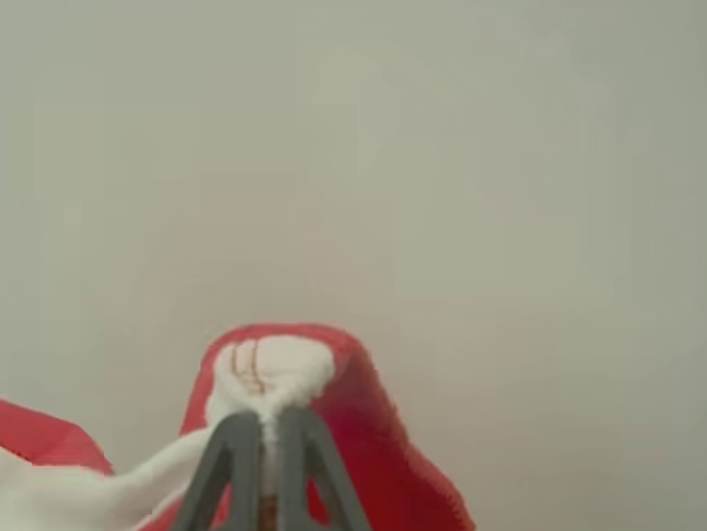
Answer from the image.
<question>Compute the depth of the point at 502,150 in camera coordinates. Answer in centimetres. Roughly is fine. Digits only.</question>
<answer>32</answer>
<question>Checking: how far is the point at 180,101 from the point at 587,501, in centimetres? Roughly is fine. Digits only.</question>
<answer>28</answer>
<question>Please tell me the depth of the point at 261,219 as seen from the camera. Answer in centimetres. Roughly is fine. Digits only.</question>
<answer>38</answer>
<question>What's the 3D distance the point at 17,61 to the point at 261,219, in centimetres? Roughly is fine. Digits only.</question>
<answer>17</answer>
